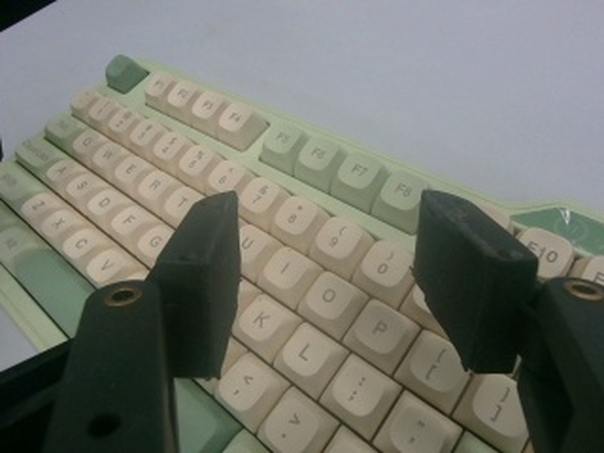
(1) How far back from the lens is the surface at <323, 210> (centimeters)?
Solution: 15.2 centimeters.
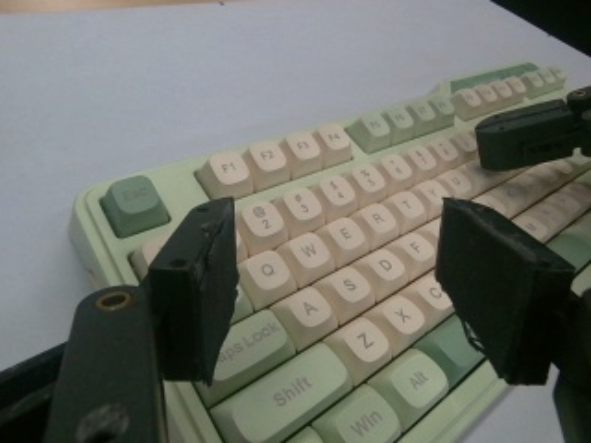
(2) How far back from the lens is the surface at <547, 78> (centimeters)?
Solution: 29.8 centimeters.
